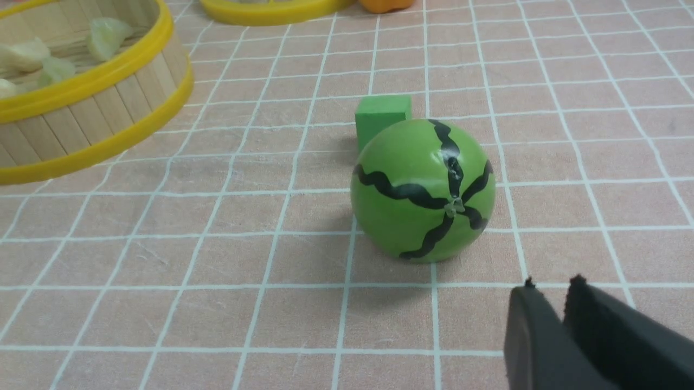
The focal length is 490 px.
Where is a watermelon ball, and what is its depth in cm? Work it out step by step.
Location: (423, 187)
Opposite edges: (351, 190), (494, 190)
Span in the image = 494 - 351 = 143 px
True span ~ 7.3 cm
Depth = focal length * true span / span in the image = 490 * 7.3 / 143 = 25.0 cm
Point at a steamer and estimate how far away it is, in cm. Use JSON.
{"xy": [91, 118], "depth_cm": 37.5}
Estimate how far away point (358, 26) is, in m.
0.522
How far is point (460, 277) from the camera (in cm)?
27.4
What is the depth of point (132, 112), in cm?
39.5
